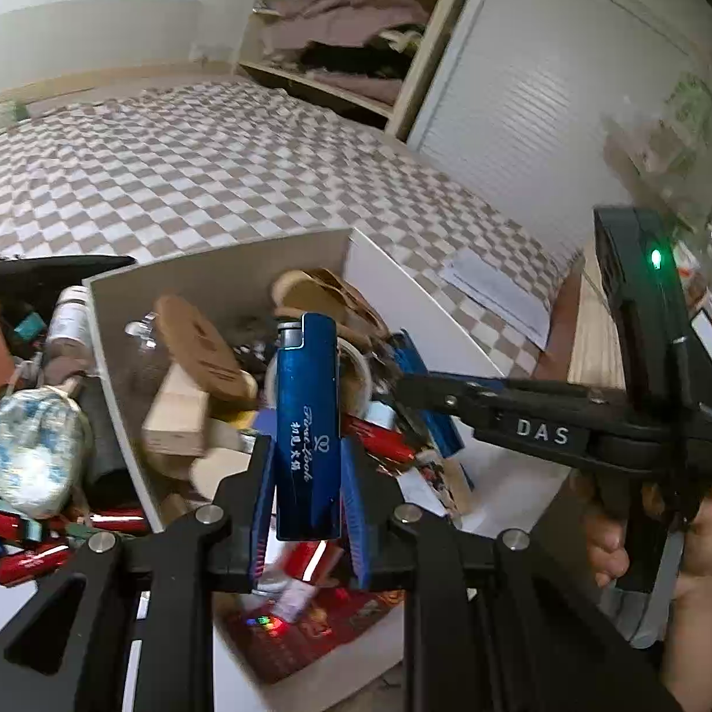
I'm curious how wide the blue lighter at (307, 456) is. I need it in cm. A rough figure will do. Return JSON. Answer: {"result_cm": 2}
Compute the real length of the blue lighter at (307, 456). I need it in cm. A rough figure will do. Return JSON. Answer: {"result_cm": 8}
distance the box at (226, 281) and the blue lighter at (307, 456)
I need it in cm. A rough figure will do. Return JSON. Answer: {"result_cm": 23}
